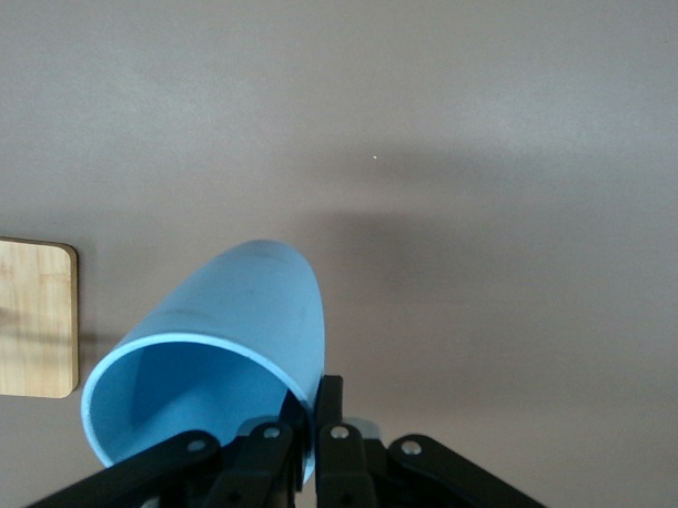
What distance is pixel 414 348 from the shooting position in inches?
18.36

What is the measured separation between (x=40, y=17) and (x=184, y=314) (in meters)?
0.370

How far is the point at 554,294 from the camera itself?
465 millimetres

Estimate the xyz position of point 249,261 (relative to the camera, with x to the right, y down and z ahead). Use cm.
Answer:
(-3.6, 0.3, 17.5)

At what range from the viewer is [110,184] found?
0.395 metres

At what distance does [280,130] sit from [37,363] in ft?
1.083

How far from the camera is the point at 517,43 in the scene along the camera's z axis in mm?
396

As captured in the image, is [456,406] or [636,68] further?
[456,406]

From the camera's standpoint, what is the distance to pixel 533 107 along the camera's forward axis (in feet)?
1.351

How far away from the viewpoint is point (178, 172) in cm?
39.8

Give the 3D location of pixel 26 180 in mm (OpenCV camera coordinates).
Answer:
(-282, -67, 387)

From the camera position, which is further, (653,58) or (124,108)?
(653,58)

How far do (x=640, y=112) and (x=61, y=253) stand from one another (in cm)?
57.6

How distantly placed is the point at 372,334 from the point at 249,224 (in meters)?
0.172

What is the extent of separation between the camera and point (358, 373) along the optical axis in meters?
0.468

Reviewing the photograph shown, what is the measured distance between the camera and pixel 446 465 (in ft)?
0.344

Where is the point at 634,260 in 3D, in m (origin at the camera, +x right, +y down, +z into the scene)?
(0.323, 0.007, 0.463)

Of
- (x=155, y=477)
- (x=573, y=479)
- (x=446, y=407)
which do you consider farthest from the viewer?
(x=573, y=479)

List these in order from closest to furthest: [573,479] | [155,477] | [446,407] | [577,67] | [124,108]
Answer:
[155,477]
[124,108]
[577,67]
[446,407]
[573,479]

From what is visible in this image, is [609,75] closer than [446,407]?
Yes

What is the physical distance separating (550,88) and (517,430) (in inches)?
15.08

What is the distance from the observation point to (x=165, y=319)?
0.130 metres

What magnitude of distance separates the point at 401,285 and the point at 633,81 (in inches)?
11.91
